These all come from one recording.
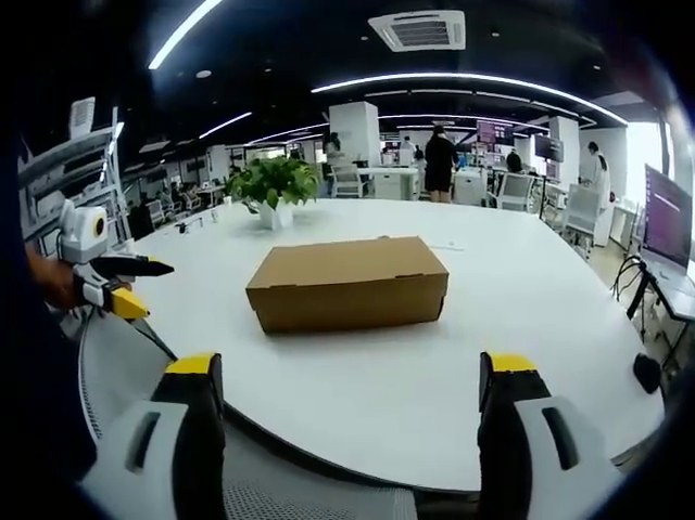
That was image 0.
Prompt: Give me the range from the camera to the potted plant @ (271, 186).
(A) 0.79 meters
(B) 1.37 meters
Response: A

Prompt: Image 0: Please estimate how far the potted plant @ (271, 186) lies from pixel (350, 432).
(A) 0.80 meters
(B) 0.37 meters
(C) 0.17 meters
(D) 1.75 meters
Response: A

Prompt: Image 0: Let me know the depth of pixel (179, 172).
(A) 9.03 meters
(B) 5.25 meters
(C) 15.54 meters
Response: B

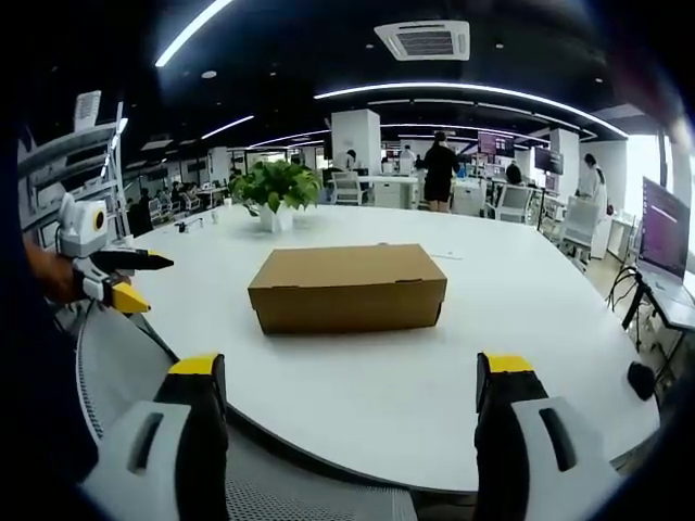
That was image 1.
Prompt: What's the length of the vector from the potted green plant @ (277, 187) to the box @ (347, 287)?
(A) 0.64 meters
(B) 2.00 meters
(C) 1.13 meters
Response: A

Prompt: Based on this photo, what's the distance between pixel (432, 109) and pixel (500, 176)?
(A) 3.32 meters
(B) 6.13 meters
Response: A

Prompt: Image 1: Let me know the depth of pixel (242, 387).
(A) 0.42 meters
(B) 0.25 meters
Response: B

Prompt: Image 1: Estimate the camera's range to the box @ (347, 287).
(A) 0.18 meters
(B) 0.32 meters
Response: B

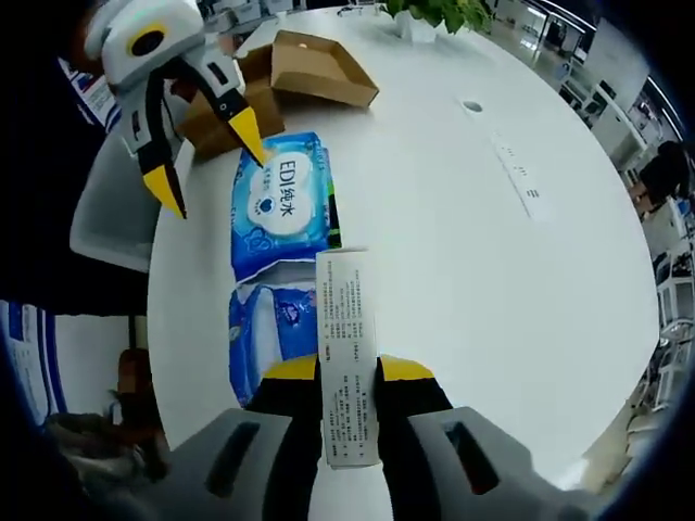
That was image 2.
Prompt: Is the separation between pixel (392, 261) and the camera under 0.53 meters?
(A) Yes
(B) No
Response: A

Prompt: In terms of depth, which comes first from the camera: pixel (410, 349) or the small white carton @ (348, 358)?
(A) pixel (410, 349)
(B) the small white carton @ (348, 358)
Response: B

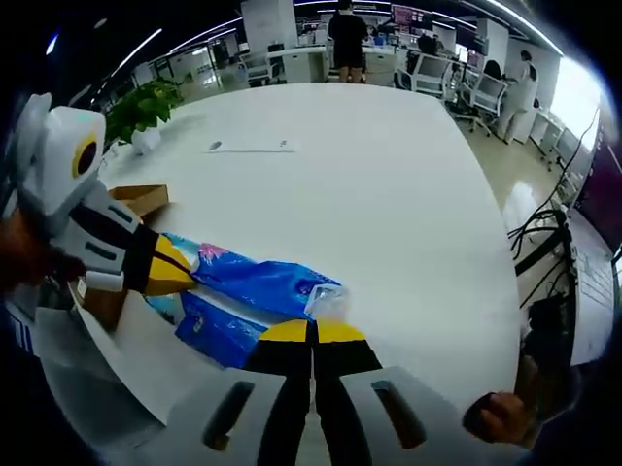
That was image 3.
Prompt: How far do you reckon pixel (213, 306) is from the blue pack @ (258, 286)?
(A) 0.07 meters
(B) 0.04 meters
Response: B

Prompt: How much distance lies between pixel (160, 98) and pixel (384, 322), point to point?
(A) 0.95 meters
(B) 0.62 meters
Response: A

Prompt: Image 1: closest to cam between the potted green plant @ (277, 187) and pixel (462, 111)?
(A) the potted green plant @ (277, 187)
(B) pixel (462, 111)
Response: A

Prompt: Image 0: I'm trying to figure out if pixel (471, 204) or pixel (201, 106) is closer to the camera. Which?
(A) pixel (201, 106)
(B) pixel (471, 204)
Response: B

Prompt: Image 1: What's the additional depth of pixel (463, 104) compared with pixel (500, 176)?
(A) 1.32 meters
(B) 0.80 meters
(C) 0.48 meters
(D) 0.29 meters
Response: A

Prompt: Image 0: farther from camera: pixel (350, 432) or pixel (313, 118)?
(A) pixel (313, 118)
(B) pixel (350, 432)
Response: A

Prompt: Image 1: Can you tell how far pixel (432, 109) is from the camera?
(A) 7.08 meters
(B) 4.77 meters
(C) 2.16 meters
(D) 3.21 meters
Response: B

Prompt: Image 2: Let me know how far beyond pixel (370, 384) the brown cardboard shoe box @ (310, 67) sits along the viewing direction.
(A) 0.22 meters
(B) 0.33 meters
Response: A

